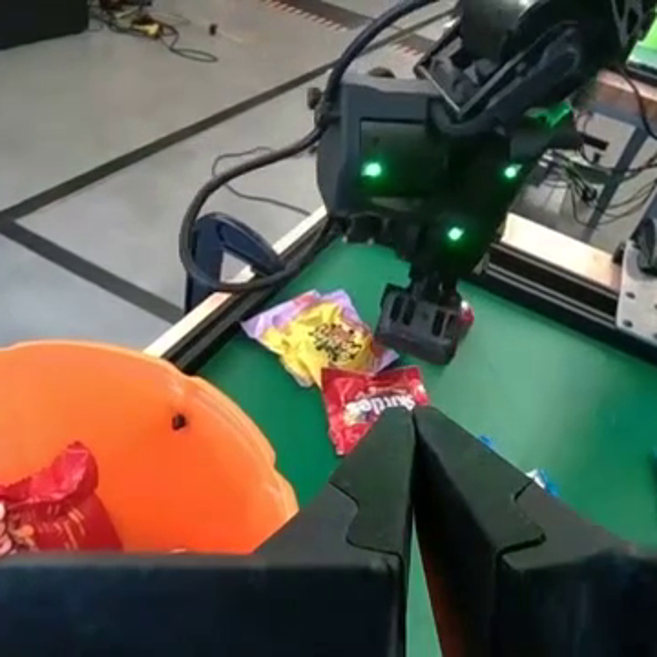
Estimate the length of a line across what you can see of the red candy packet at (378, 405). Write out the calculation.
Physical size ≈ 7.7 cm
Edge pixels: (327, 413), (427, 398)
Apparent size = √((427 − 327)² + (413 − 398)²) = 101 px
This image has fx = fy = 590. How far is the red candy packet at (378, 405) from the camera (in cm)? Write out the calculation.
Depth = focal length × physical size / apparent size = 590 × 7.7 / 101 = 45.0 cm
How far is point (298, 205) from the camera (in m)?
2.33
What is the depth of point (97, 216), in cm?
199.5
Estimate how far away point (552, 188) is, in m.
2.70
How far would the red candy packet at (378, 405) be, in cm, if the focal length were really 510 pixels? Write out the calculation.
Depth = focal length × physical size / apparent size = 510 × 7.7 / 101 = 38.9 cm
